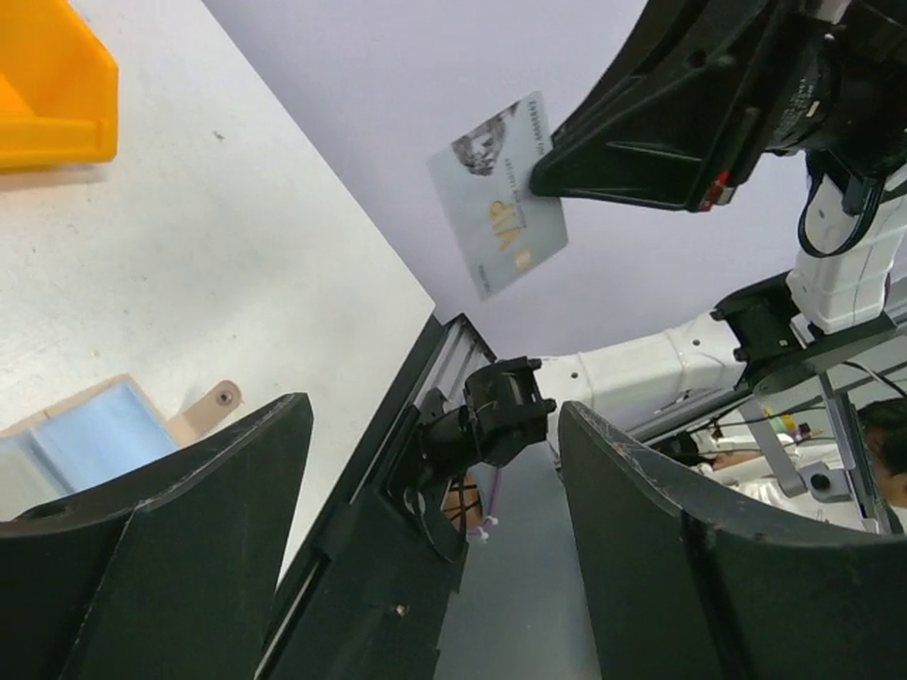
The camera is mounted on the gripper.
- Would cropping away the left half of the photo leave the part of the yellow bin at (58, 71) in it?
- No
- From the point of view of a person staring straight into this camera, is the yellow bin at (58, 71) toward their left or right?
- Right
